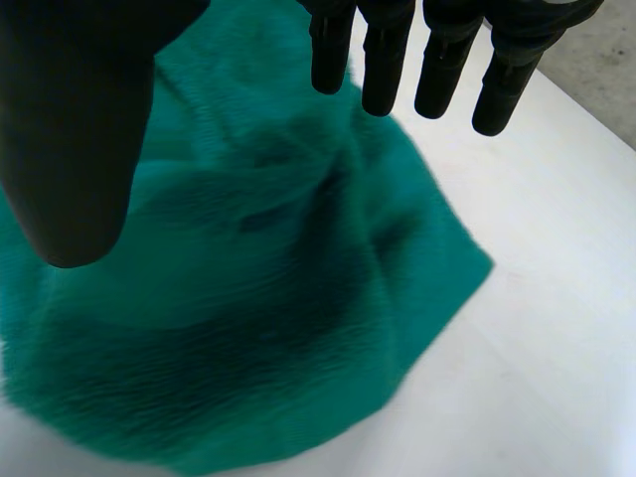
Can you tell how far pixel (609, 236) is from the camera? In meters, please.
0.379 meters
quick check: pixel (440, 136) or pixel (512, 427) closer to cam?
pixel (512, 427)
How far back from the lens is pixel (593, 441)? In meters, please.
0.220 meters
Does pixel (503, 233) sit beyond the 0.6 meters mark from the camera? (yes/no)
no
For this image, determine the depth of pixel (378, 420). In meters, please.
0.182 meters
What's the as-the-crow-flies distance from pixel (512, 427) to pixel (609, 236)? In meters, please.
0.273 meters
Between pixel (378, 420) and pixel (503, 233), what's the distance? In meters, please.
0.196 meters
